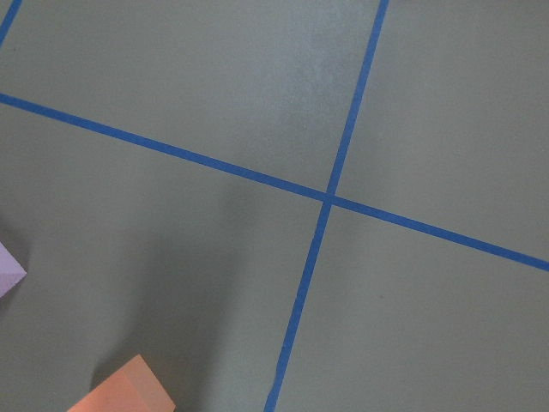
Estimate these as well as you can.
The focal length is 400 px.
[request] Looking at this photo, what's the depth of the spot at pixel [97, 96]? Reply in plain English.
[reply] It's 17.0 inches away.
[request] How far do you reckon the spot at pixel [384, 223] is from the spot at pixel [35, 216]? Reply in plain English.
[reply] The distance is about 14.4 inches.
[request] What's the as-the-crow-flies distance from the spot at pixel [97, 96] to the spot at pixel [277, 279]? Reply in plain English.
[reply] About 11.0 inches apart.
[request] Say the depth of the spot at pixel [384, 223]. Reply in plain English.
[reply] Depth: 16.9 inches.
[request] Please compute the straight-line distance between the spot at pixel [431, 263] and the spot at pixel [23, 202]. Reply in plain English.
[reply] About 17.1 inches apart.
[request] How far away does the spot at pixel [277, 279] sit from the point where this was shot? Reply in plain English.
[reply] It's roughly 16.2 inches from the lens.
[request] Would the spot at pixel [35, 216] be more than 37 inches from the camera in this shot? Answer yes or no.
[reply] no
